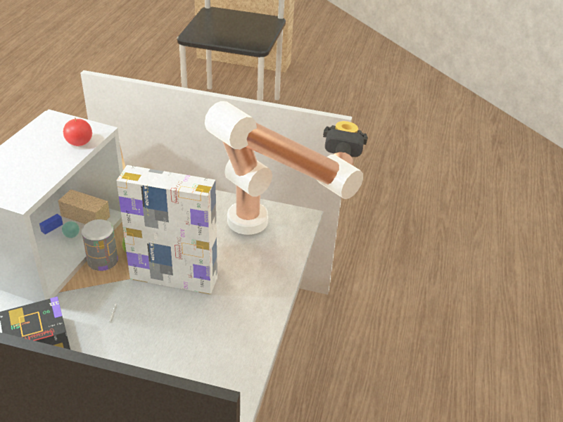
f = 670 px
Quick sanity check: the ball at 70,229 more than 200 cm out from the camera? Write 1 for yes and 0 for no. 0
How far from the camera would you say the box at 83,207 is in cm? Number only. 171
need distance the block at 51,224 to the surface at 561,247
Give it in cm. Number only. 206
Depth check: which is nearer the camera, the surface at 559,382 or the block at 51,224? block at 51,224
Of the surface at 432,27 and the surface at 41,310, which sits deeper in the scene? surface at 432,27
